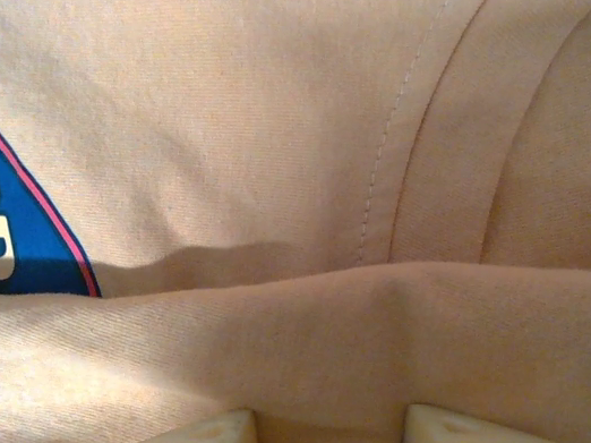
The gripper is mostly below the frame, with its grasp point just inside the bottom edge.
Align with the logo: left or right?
left
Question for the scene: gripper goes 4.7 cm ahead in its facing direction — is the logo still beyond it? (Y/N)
N
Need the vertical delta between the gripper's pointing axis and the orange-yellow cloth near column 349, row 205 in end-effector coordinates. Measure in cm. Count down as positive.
-4.3
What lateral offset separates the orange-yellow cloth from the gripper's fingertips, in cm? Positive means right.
0.3
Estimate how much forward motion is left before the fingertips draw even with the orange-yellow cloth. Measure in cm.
2.0
